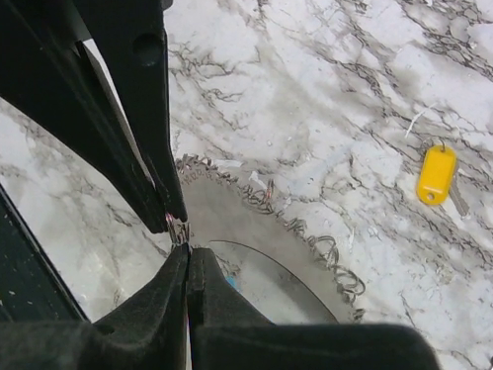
If the marble drifted to the right in the image and the small yellow key at x=439, y=165 didn't move, would the two get closer horizontally?
Answer: yes
Which way does the small yellow key at x=439, y=165 travel if it's shoved inward, toward the photo's middle, left or right?
Answer: left
Which has less clearance from the photo's top edge, the small yellow key at x=439, y=165 or the marble?
Answer: the marble
